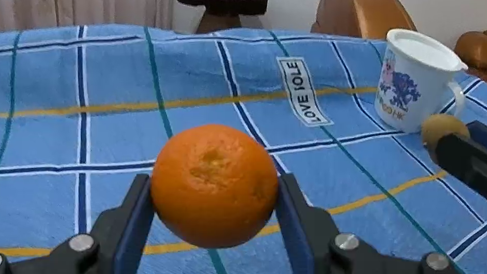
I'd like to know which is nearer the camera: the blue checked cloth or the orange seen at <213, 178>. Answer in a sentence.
Between the blue checked cloth and the orange seen at <213, 178>, the one that comes first in depth is the orange.
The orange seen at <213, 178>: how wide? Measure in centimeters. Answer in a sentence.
The orange seen at <213, 178> has a width of 4.3 cm.
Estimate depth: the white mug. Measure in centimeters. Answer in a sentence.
The estimated depth of the white mug from the camera is 27.5 cm.
